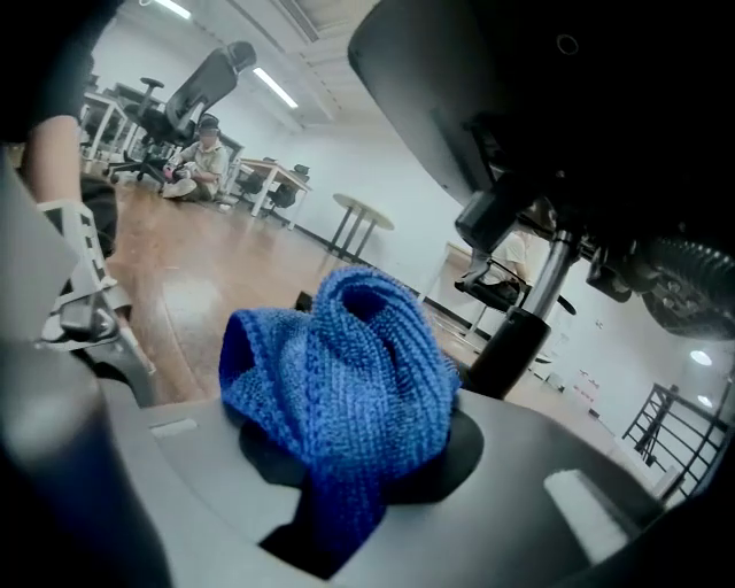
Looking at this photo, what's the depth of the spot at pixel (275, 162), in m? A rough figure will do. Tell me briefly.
In this image, the depth of the spot at pixel (275, 162) is roughly 1.92 metres.
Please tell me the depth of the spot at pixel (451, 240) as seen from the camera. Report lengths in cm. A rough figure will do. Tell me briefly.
The spot at pixel (451, 240) appears at a camera distance of 248 centimetres.
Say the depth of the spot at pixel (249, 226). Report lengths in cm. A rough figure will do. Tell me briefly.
The spot at pixel (249, 226) has a depth from the camera of 129 centimetres.
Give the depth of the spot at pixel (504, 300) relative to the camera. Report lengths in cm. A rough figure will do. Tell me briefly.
The distance from the camera to the spot at pixel (504, 300) is 107 centimetres.
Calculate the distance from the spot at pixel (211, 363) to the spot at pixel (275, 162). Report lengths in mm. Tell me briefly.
The spot at pixel (211, 363) and the spot at pixel (275, 162) are 2714 millimetres apart.
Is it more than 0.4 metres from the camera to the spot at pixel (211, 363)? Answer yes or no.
No
